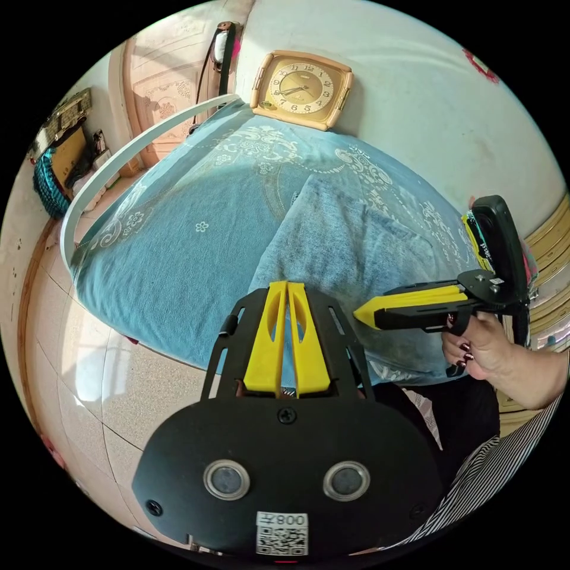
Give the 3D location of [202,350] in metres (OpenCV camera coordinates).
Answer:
(-0.144, 0.099, 0.250)

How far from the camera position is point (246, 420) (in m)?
0.046

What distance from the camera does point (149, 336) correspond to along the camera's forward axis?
0.237 meters

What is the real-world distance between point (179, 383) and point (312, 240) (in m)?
1.023

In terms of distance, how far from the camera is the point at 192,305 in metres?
0.262

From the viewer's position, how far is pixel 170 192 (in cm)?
32.8

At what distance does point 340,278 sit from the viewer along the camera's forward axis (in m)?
0.277

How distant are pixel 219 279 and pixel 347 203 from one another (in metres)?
0.318

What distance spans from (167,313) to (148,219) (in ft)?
0.802

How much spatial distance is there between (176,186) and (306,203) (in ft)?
1.178

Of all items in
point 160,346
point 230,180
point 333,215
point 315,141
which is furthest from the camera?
point 315,141

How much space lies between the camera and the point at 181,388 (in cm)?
74.8

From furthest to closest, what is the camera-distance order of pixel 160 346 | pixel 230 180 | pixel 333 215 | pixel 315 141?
pixel 315 141, pixel 230 180, pixel 333 215, pixel 160 346

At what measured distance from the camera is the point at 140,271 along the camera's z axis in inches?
9.93

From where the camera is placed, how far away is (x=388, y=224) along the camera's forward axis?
384 millimetres

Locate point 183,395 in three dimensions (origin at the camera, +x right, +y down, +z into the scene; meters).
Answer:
(-0.600, 0.597, 0.736)

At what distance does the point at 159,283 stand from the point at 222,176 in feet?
1.100

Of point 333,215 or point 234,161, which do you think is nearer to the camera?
point 333,215

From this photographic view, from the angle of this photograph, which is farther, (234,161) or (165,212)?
(234,161)

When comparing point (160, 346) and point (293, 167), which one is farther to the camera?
point (293, 167)

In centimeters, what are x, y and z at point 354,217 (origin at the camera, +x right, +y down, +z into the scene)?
(14.6, -16.0, 33.0)

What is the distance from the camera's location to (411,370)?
28.7 centimetres

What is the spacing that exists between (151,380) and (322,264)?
3.704 ft
